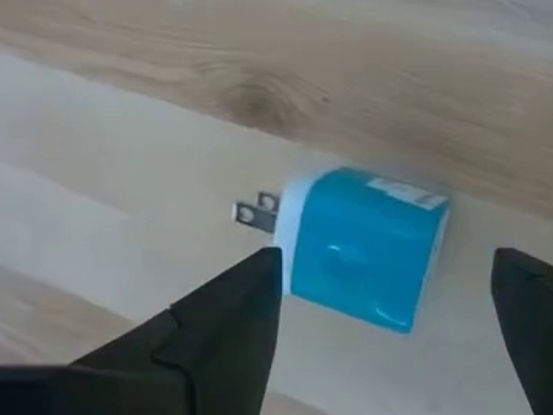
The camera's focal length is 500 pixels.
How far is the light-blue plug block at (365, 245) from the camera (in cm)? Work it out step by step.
Actual size ≈ 4.2 cm
Edge pixels: (277, 216), (429, 267)
Size in pixels = √((429 - 277)² + (267 - 216)²) = 160 px
Distance from the camera = focal length × actual size / size in pixels = 500 × 4.2 / 160 = 13.1 cm
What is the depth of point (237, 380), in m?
0.076
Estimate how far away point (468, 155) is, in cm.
13.9
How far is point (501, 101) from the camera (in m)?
0.134
